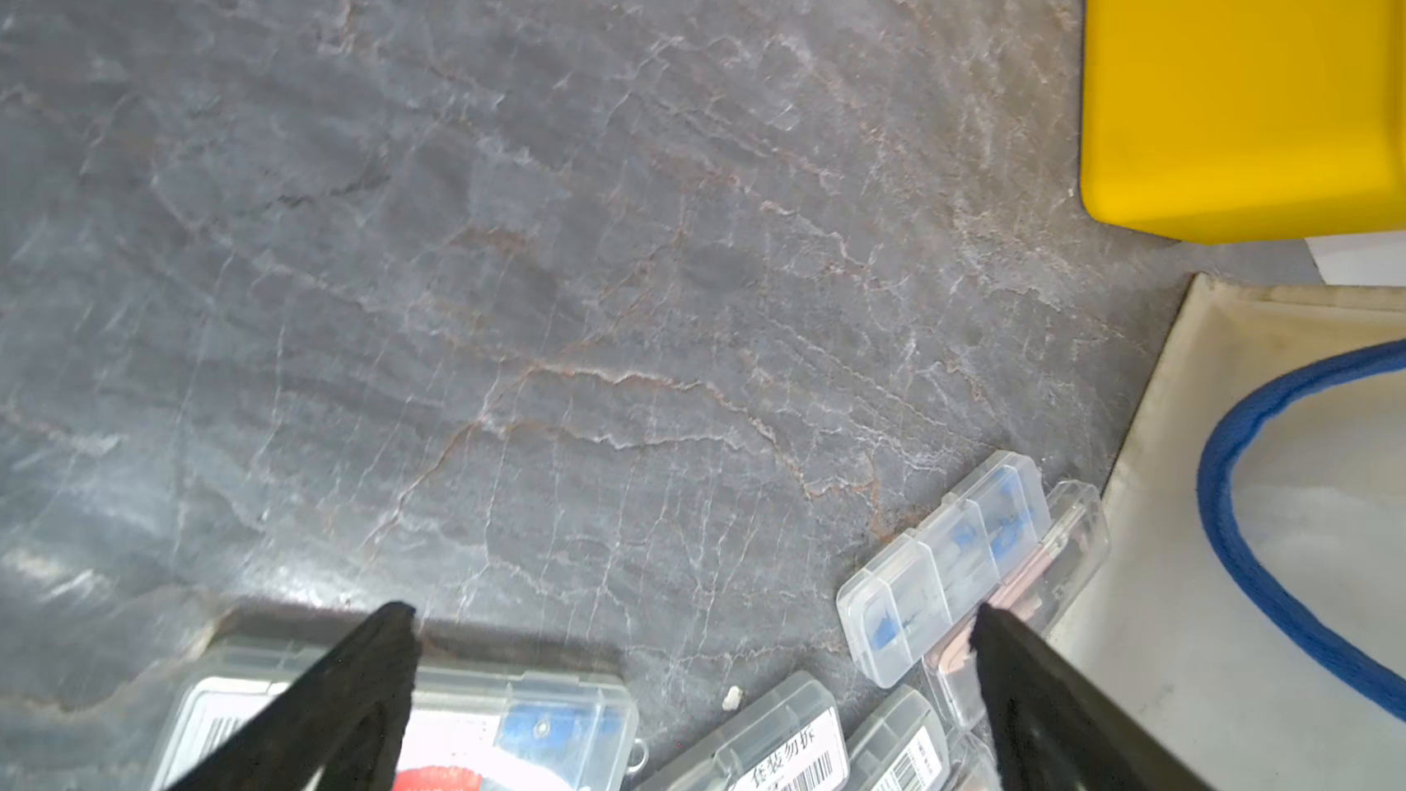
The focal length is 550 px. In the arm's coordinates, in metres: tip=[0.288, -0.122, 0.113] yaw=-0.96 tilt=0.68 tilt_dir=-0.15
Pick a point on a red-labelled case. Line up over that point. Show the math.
Red-labelled case: pixel (489, 762)
Spot straight below the gripper: (546, 479)
Offset right in the image ~ -0.022 m
Offset up in the image ~ -0.069 m
Image right, in the arm's axes = (cos(yaw), sin(yaw)) = (cos(-0.96), sin(-0.96)) = (0.574, -0.819)
Image up, in the arm's axes = (-sin(yaw), cos(yaw)) = (0.819, 0.574)
Move = offset right * image right + offset up * image up = -0.022 * (0.574, -0.819) + (-0.069) * (0.819, 0.574) = (-0.069, -0.022) m
Target = tip + move = (0.288, -0.122) + (-0.069, -0.022) = (0.219, -0.144) m
Length of the move = sqrt((-0.069)**2 + (-0.022)**2) = 0.072 m
Lined up before the move (within 0.02 m)? 0.072 >= 0.02, so no
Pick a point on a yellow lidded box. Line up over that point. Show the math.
Yellow lidded box: pixel (1241, 44)
Spot straight below the gripper: (546, 479)
Offset right in the image ~ 0.288 m
Offset up in the image ~ 0.163 m
Image right, in the arm's axes = (cos(yaw), sin(yaw)) = (cos(-0.96), sin(-0.96)) = (0.574, -0.819)
Image up, in the arm's axes = (-sin(yaw), cos(yaw)) = (0.819, 0.574)
Move = offset right * image right + offset up * image up = 0.288 * (0.574, -0.819) + 0.163 * (0.819, 0.574) = (0.299, -0.142) m
Target = tip + move = (0.288, -0.122) + (0.299, -0.142) = (0.587, -0.264) m
Length of the move = sqrt(0.299**2 + (-0.142)**2) = 0.331 m
Lined up before the move (within 0.02 m)? 0.331 >= 0.02, so no
